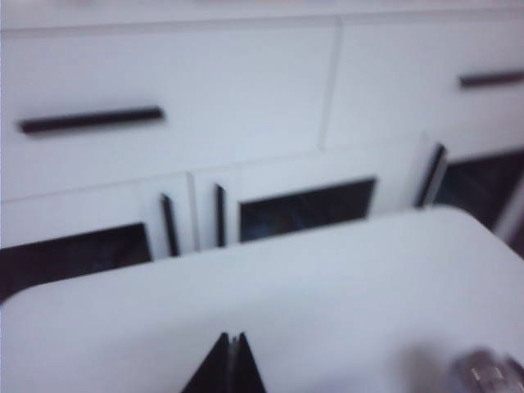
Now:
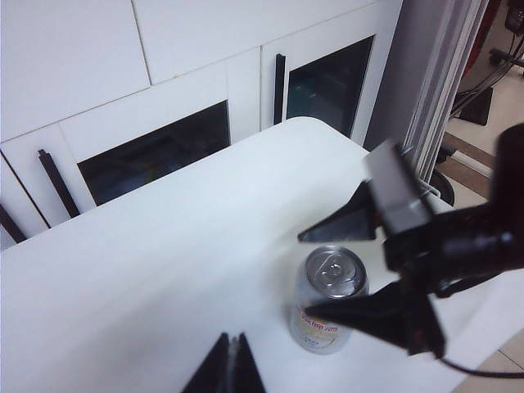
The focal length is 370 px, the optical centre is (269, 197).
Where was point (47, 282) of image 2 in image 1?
[191, 297]
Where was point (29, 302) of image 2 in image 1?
[173, 310]
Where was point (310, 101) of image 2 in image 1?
[456, 194]
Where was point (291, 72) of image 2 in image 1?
[448, 164]
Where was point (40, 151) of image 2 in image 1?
[216, 185]
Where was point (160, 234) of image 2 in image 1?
[292, 284]
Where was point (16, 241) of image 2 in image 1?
[170, 254]
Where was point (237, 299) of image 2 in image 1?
[359, 374]
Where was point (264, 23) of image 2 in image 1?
[433, 114]
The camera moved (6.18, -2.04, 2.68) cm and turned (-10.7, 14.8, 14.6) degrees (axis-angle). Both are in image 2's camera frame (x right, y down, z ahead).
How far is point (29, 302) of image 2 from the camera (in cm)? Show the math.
Match in image 1: (173, 310)
Lens distortion: small
Corrected for the turn = (173, 310) rotated by (10.7, -14.8, -14.6) degrees = (95, 279)
Disparity in x = 95 - 29 = 66 px
Pixels from centre = 95 - 269 = -174 px
Depth = (focal length * move right - pixels from centre * move ahead) / disparity = (370 * 6.18 - (-174) * 2.68) / 66 = (2286.6 - (-466.32)) / 66 = 2752.92 / 66 = 41.7 cm
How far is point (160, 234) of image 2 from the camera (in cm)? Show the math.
Match in image 1: (292, 284)
Lens distortion: small
Corrected for the turn = (292, 284) rotated by (10.7, -14.8, -14.6) degrees = (209, 218)
Disparity in x = 209 - 160 = 49 px
Pixels from centre = 209 - 269 = -60 px
Depth = (focal length * move right - pixels from centre * move ahead) / disparity = (370 * 6.18 - (-60) * 2.68) / 49 = (2286.6 - (-160.8)) / 49 = 2447.4 / 49 = 49.9 cm
